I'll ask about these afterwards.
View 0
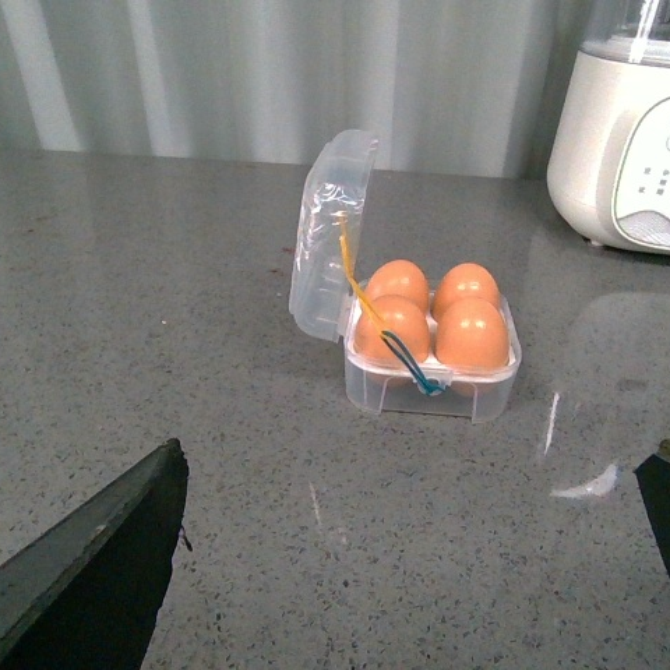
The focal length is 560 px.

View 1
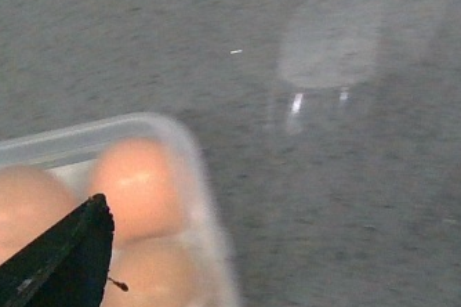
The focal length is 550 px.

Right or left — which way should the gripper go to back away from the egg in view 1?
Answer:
Right
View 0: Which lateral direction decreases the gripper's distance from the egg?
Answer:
Right
